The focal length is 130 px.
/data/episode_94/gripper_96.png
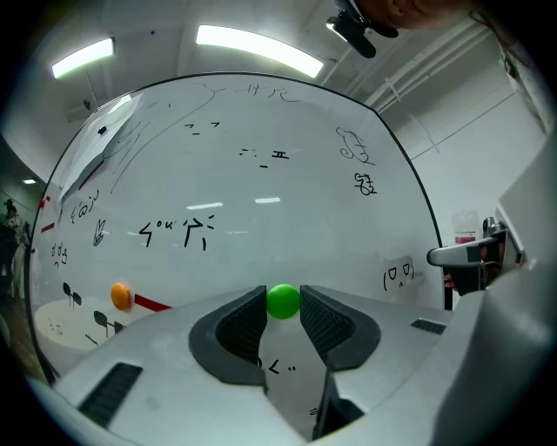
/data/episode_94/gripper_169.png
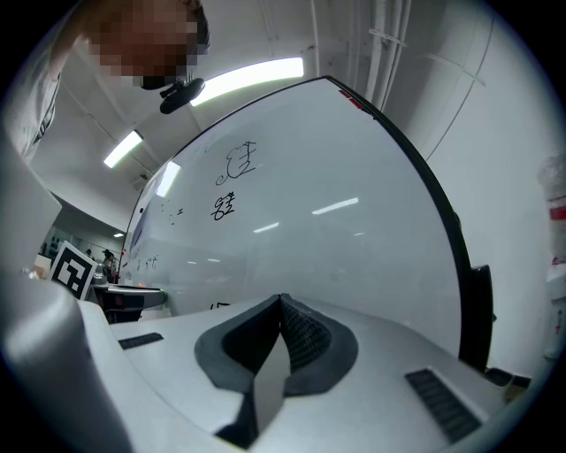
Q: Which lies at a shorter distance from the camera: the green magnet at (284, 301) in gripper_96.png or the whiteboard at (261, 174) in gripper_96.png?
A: green magnet
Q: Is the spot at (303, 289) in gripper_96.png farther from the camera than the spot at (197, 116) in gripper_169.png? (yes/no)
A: No.
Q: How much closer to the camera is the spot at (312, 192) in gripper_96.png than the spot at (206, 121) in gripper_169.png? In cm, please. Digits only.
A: 155
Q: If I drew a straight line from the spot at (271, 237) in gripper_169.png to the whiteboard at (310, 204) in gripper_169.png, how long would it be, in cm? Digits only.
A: 6
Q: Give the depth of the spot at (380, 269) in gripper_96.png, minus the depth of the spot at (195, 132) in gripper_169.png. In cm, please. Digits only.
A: -170
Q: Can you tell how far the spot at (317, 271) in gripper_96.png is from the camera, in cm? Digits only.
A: 13
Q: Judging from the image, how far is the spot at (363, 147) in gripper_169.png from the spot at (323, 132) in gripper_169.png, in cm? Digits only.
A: 7
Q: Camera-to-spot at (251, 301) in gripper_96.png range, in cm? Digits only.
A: 7
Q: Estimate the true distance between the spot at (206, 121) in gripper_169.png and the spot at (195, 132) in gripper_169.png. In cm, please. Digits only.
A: 34
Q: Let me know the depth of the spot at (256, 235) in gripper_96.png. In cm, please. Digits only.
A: 13
